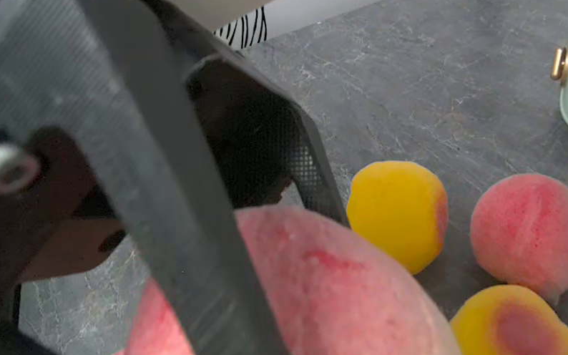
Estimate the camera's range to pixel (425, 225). 12.3in
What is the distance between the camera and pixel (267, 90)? 5.4in
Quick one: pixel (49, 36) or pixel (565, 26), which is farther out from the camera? Pixel (565, 26)
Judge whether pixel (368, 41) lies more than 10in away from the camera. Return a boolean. True
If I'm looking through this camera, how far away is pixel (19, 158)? 2.7in
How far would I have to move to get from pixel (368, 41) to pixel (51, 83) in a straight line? 22.5in
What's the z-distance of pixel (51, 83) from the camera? 2.5in
